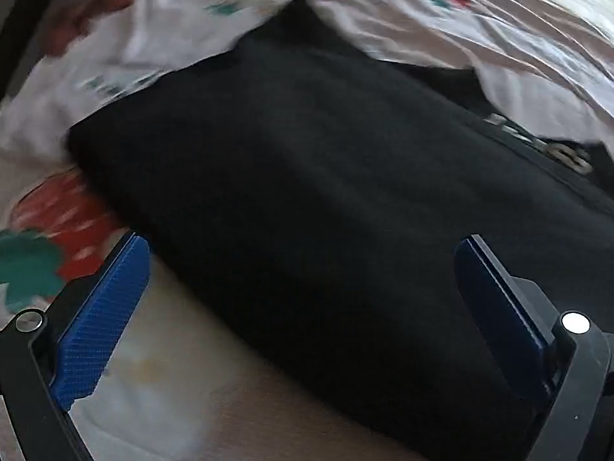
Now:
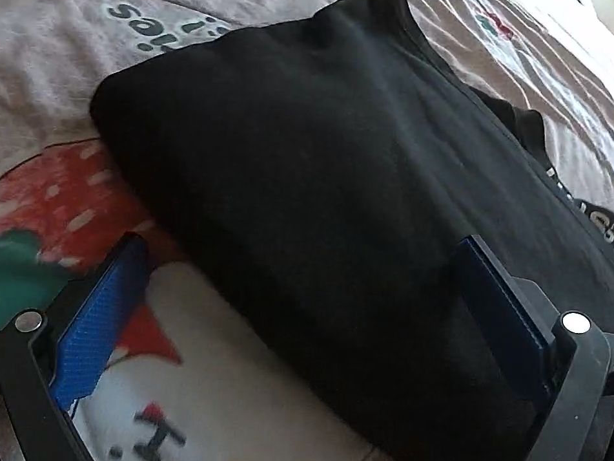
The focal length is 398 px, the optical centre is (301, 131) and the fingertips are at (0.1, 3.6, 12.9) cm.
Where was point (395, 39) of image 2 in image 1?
[310, 44]
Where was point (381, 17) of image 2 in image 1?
[295, 31]
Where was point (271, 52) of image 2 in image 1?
[192, 87]
